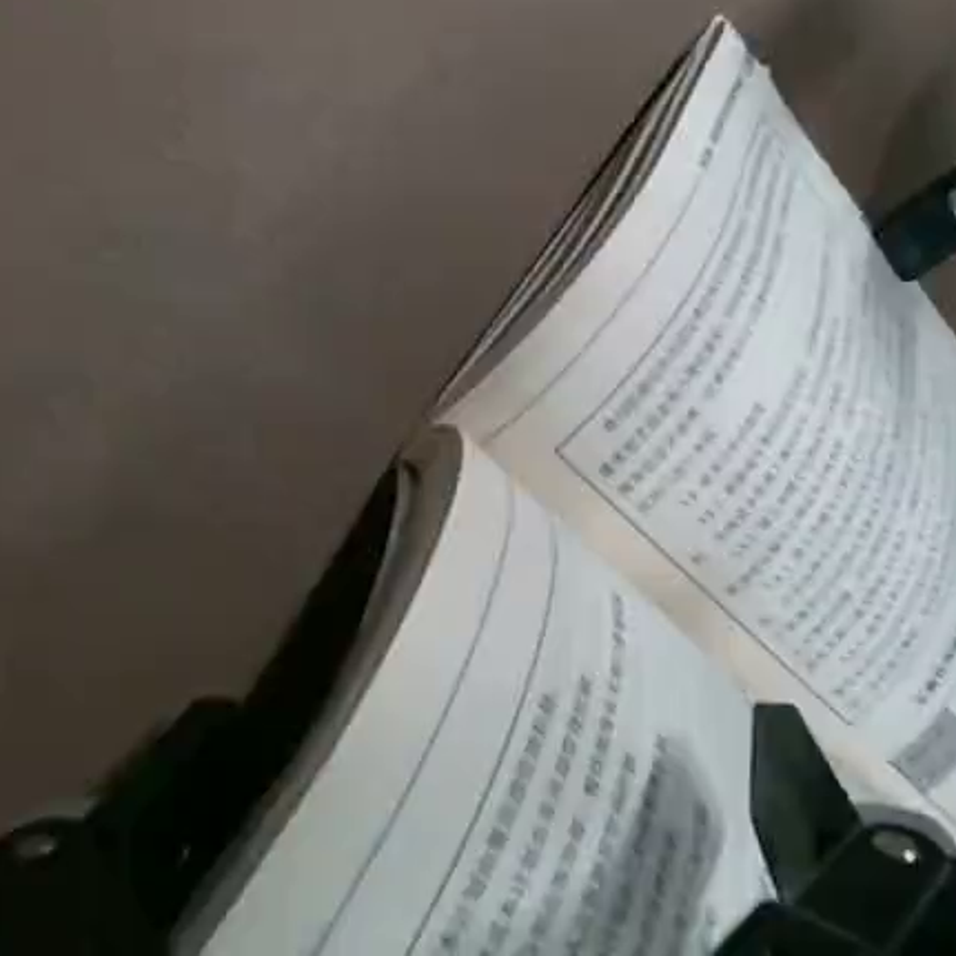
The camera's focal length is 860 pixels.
The vertical component of the book's offset from the gripper axis, in the wrist image, is 35 millimetres up.
To bring the tool in line with the book, nudge it right.
The along-axis distance from the fingertips to the book works out to 46 millimetres.
